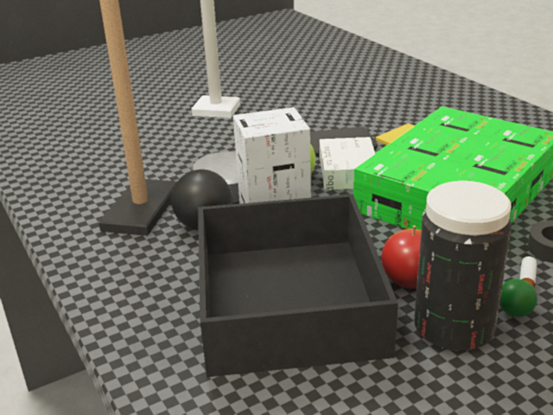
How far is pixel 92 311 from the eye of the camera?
0.684 m

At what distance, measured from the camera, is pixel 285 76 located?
1.236 meters

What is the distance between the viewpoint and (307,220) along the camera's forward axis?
29.39 inches

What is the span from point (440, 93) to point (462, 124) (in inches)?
10.29

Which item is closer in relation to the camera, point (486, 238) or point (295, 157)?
point (486, 238)

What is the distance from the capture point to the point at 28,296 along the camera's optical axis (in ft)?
5.250

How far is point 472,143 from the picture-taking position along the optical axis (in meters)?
0.842

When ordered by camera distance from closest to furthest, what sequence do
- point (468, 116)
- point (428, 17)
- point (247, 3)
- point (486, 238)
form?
point (486, 238)
point (468, 116)
point (247, 3)
point (428, 17)

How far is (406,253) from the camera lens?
2.185 feet

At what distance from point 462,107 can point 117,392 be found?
2.371 ft

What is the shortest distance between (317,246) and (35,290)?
3.425ft

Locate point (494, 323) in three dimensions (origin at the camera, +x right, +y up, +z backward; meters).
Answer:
(0.191, -0.102, -0.612)

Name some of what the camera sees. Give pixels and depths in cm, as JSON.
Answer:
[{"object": "jar", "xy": [461, 264], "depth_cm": 56.4}]

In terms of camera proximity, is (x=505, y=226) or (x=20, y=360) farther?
(x=20, y=360)

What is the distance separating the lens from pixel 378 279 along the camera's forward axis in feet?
2.063

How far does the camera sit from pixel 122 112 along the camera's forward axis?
775 mm

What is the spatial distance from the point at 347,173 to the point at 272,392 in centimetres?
35.4

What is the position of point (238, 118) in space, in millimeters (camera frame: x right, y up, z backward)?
(-43, 99, -774)
